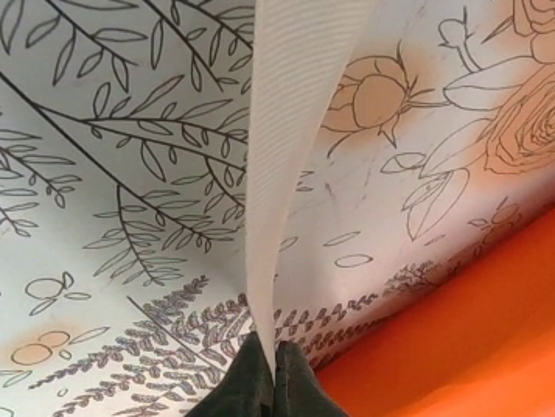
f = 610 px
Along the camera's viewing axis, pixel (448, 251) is 17.0 cm out.
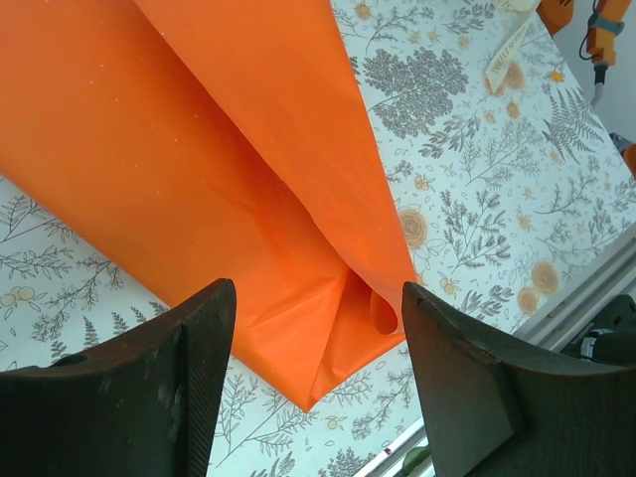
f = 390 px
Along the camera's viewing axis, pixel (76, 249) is 27.7 cm out.
